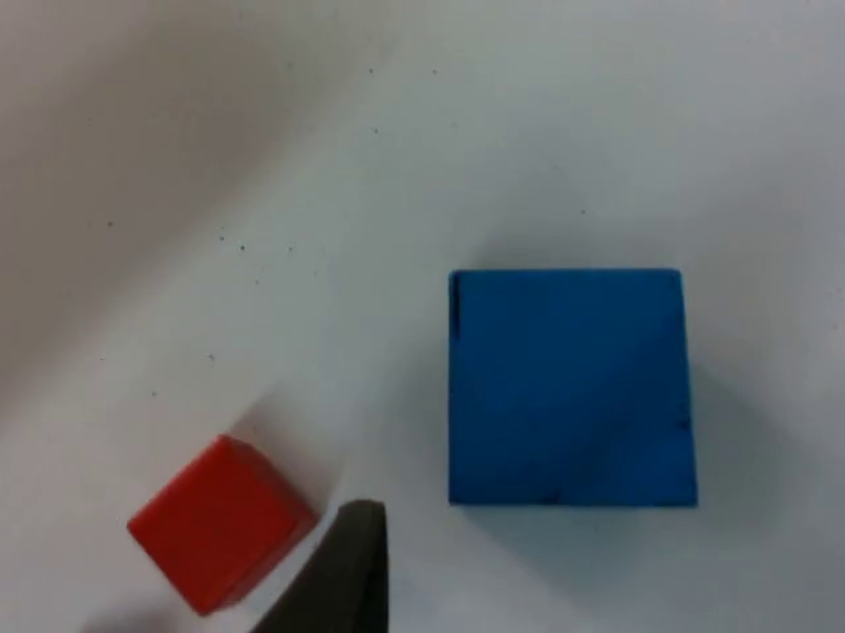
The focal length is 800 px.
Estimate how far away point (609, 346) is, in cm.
17.2
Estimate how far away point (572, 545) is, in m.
0.212
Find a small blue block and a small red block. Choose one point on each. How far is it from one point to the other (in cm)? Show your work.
Small blue block: at (571, 368), depth: about 17.1 cm
Small red block: at (227, 520), depth: about 18.6 cm
Gap across the image: about 8.4 cm
Depth gap = 18.6 - 17.1 = 1.5 cm
Straight-line distance = sqrt(gap across the image^2 + depth gap^2) = sqrt(8.4^2 + 1.5^2) = 8.5 cm
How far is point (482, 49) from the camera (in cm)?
24.2
